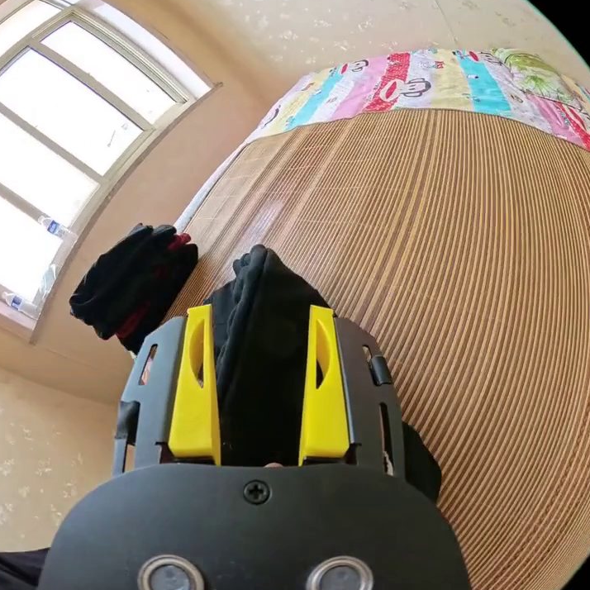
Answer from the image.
[INFO] the surface at (135, 164) depth (from camera) (cm): 94
[INFO] further back: the surface at (371, 170) or the surface at (45, 323): surface at (45, 323)
[INFO] the surface at (362, 187) z-depth (cm): 40
